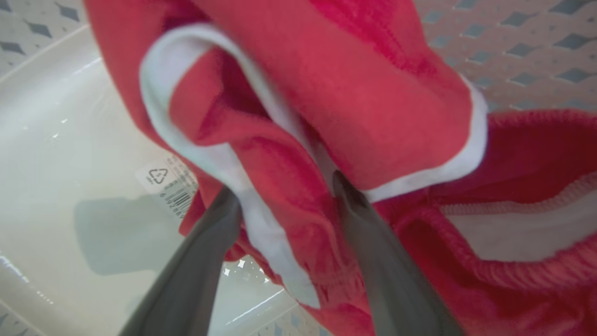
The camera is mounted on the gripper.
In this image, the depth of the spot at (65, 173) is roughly 0.12m.
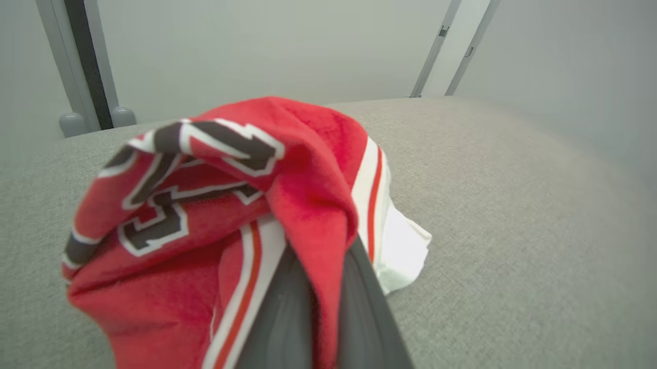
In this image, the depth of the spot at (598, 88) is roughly 0.63m.
